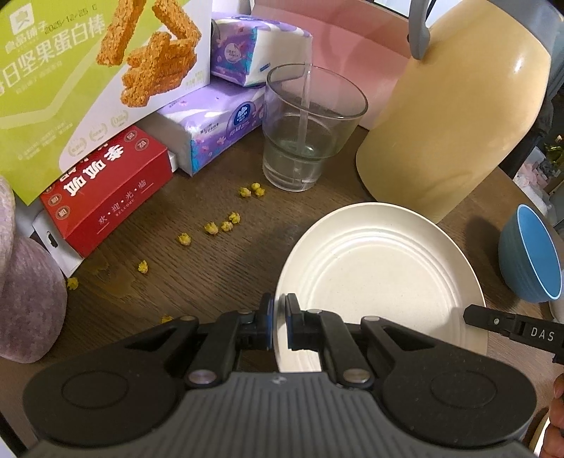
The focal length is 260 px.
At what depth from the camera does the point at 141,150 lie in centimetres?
18.4

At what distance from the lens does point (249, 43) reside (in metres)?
0.184

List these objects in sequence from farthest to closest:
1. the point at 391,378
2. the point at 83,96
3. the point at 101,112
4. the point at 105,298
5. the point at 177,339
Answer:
1. the point at 105,298
2. the point at 101,112
3. the point at 83,96
4. the point at 177,339
5. the point at 391,378

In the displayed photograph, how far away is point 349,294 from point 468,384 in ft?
0.478

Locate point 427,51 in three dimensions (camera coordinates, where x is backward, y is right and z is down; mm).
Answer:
(-158, 126, -156)

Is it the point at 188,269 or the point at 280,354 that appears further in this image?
the point at 188,269

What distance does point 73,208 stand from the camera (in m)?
0.151

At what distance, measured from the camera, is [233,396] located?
51 mm

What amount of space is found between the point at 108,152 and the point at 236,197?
130 mm

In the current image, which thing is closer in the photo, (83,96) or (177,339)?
(177,339)

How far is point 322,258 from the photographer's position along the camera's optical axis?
0.632 ft

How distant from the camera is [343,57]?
308 mm

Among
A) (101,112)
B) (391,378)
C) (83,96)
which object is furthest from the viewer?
(101,112)

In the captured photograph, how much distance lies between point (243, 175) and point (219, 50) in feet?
0.438

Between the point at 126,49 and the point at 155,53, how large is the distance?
2.9 cm

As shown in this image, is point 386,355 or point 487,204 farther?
point 487,204

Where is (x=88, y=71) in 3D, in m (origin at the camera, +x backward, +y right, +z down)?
(-0.118, -0.132, -0.113)

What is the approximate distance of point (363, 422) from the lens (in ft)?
0.138

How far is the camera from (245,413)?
0.046 m

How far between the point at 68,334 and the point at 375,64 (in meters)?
0.470

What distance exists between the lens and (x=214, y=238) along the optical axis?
0.749 feet

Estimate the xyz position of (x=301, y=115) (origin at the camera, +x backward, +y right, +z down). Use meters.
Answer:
(-0.176, 0.016, -0.087)

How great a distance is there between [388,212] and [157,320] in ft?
0.679
